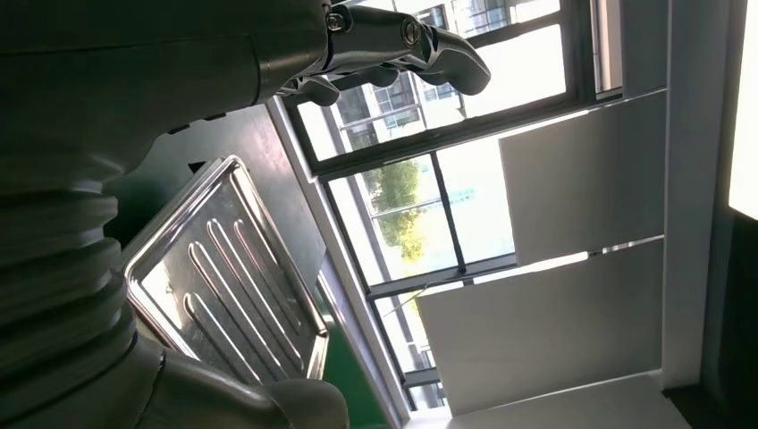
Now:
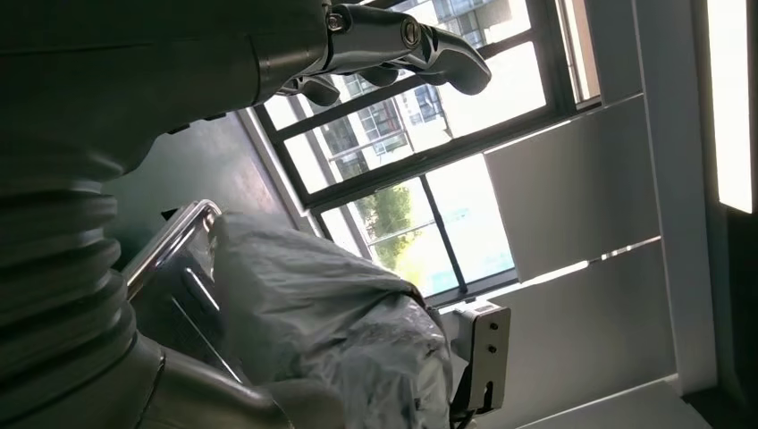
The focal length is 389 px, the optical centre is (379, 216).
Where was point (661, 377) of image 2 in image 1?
[645, 371]
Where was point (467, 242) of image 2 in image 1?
[470, 224]
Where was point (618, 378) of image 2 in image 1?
[603, 368]
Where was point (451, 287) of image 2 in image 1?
[450, 266]
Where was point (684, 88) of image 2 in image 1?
[709, 87]
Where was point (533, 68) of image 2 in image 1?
[557, 52]
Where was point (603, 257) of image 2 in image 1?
[604, 251]
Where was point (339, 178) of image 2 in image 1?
[349, 148]
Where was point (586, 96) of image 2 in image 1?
[608, 86]
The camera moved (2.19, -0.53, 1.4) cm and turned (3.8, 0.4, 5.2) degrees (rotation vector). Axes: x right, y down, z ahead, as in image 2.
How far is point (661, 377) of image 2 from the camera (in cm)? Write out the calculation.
Same point in image 1: (645, 371)
Lens distortion: small
Corrected for the turn = (645, 371) rotated by (-3.8, -0.4, -5.2) degrees = (663, 375)
Shift in x = 663 - 661 = 2 px, too small to triangulate
Estimated depth ~ 314.2 cm
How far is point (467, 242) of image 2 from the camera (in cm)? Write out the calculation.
Same point in image 1: (470, 224)
Lens distortion: small
Corrected for the turn = (470, 224) rotated by (-3.8, -0.4, -5.2) degrees = (469, 242)
Shift in x = 469 - 467 = 2 px, too small to triangulate
Estimated depth ~ 319.0 cm
